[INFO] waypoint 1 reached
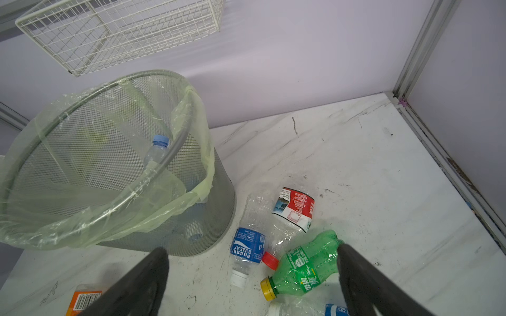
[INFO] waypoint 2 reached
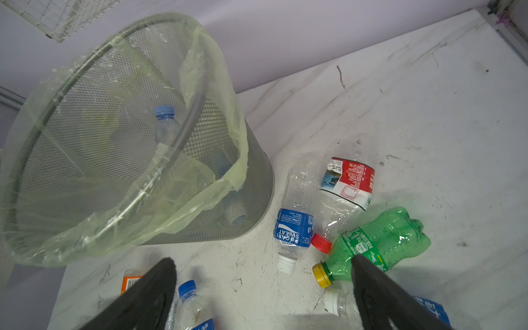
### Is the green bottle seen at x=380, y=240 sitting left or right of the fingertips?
right

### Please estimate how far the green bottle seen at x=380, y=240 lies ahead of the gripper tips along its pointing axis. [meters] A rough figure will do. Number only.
0.12

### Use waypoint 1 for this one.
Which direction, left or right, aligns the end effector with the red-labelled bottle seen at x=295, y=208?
right

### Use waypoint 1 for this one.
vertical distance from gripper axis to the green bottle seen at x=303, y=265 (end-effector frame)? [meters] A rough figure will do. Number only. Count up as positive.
-0.20

